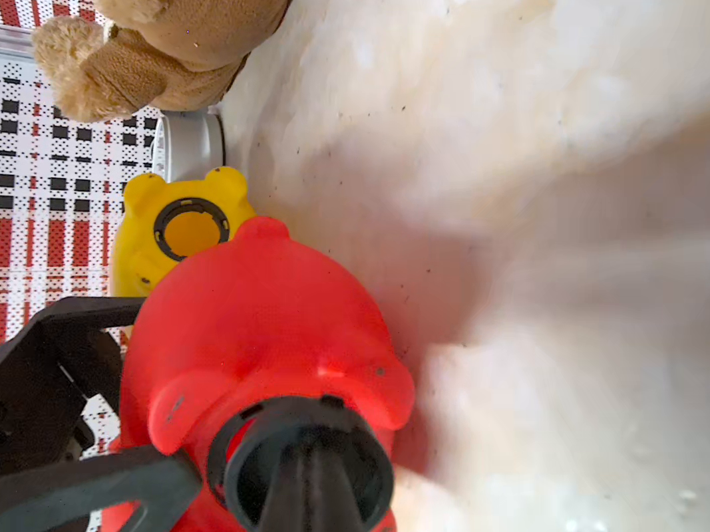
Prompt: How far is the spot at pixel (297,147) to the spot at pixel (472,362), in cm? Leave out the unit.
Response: 16.9

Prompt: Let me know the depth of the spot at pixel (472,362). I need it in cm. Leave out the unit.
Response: 15.5

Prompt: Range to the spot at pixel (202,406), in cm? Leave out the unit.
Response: 11.9

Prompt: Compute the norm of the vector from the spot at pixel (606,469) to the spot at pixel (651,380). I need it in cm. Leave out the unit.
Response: 2.5

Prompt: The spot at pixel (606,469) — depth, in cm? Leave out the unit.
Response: 12.1

